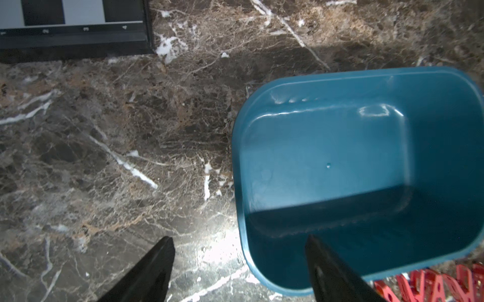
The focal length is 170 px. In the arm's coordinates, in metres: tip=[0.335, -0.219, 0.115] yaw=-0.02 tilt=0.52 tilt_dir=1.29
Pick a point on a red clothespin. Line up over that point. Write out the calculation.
Red clothespin: at (412, 292)
Where the gripper would land: (225, 196)
Error right in the image ≈ 0.241 m
Error up in the image ≈ -0.124 m
Image right, in the arm's axes = (cos(yaw), sin(yaw)) = (cos(-0.02), sin(-0.02)) = (1.000, -0.020)
Image up, in the arm's axes = (-sin(yaw), cos(yaw)) = (0.020, 1.000)
Move = error right × image right + error up × image up = 0.241 × (1.000, -0.020) + (-0.124) × (0.020, 1.000) = (0.239, -0.129) m
Target = tip + move = (0.335, -0.219) + (0.239, -0.129) = (0.574, -0.348) m
Distance to move = √(0.239² + (-0.129)²) = 0.272 m
Lined up before moving (within 0.02 m)? 0.272 ≥ 0.02, so no
